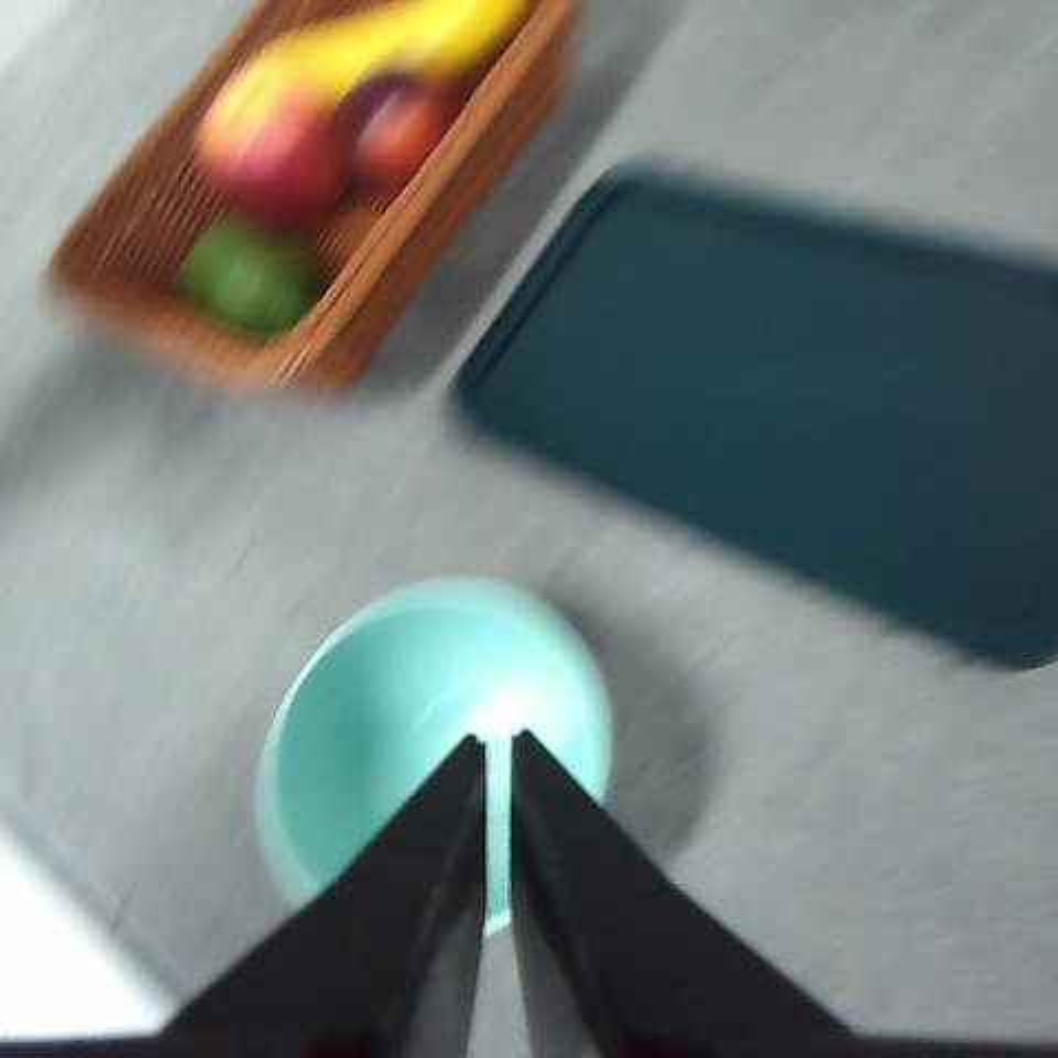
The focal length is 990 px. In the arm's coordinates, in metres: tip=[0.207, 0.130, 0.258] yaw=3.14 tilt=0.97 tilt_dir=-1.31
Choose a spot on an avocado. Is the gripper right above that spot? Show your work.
Avocado: at (250, 274)
Going straight down, the gripper lands at: (763, 995)
Error right in the picture ~ -0.188 m
Error up in the picture ~ 0.312 m
Picture right, in the arm's axes = (cos(yaw), sin(yaw)) = (cos(3.14), sin(3.14)) = (-1.000, 0.002)
Picture up, in the arm's axes = (-sin(yaw), cos(yaw)) = (-0.002, -1.000)
Move = error right * picture right + error up * picture up = -0.188 * (-1.000, 0.002) + 0.312 * (-0.002, -1.000) = (0.187, -0.312) m
Target = tip + move = (0.207, 0.130) + (0.187, -0.312) = (0.394, -0.182) m
Distance to move = sqrt(0.187**2 + (-0.312)**2) = 0.364 m
Lined up (within 0.02 m)? 0.364 >= 0.02, so no
